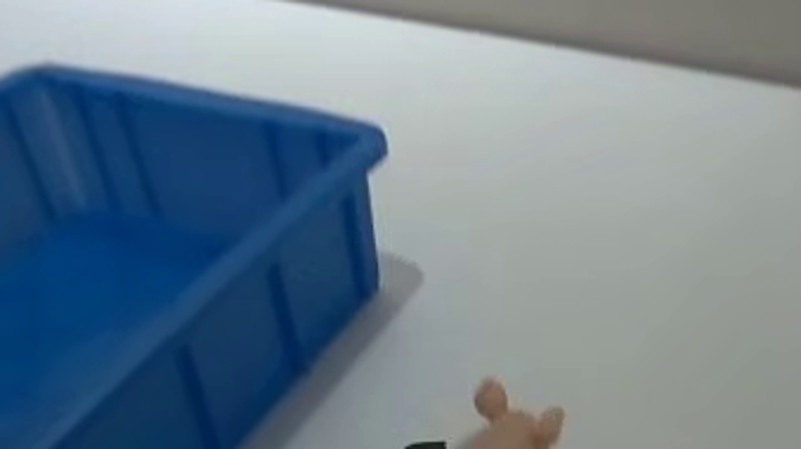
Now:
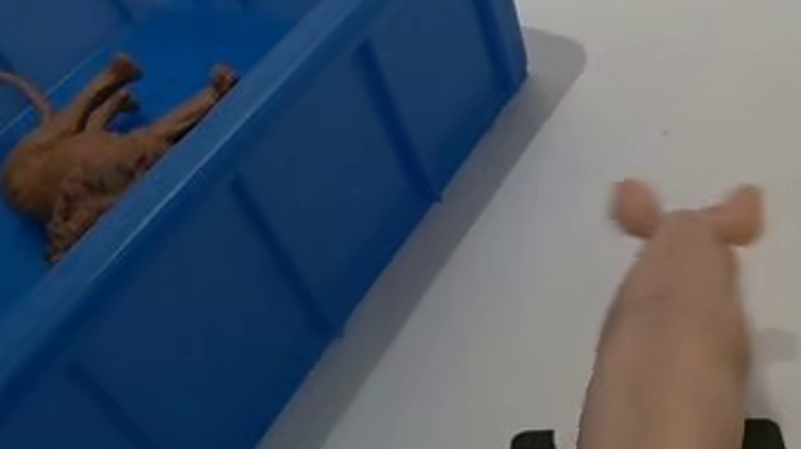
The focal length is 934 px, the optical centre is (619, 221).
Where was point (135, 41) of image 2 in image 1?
[59, 234]
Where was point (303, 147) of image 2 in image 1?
[225, 330]
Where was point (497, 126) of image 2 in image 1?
[353, 323]
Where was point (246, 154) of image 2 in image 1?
[193, 332]
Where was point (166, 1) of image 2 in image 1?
[89, 207]
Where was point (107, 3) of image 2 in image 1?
[42, 206]
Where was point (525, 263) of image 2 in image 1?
[367, 422]
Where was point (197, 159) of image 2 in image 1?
[163, 333]
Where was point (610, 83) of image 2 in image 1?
[439, 298]
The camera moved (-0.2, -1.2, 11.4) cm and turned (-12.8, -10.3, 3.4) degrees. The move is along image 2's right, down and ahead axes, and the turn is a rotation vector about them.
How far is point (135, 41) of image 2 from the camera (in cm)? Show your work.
In image 1: (59, 234)
Lens distortion: small
Corrected for the turn = (59, 234) rotated by (12.8, 10.3, -3.4) degrees = (256, 57)
Parallax in x = 256 - 135 = 121 px
Pixels from centre = 256 - 619 = -363 px
Depth = (focal length · move right - pixels from centre · move ahead) / parallax = (934 · (-0.2) - (-363) · 11.4) / 121 = (-186.8 - (-4138.2)) / 121 = 3951.4 / 121 = 32.7 cm
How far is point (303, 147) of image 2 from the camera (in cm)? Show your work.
In image 1: (225, 330)
Lens distortion: small
Corrected for the turn = (225, 330) rotated by (12.8, 10.3, -3.4) degrees = (413, 137)
Parallax in x = 413 - 303 = 110 px
Pixels from centre = 413 - 619 = -206 px
Depth = (focal length · move right - pixels from centre · move ahead) / parallax = (934 · (-0.2) - (-206) · 11.4) / 110 = (-186.8 - (-2348.4)) / 110 = 2161.6 / 110 = 19.7 cm
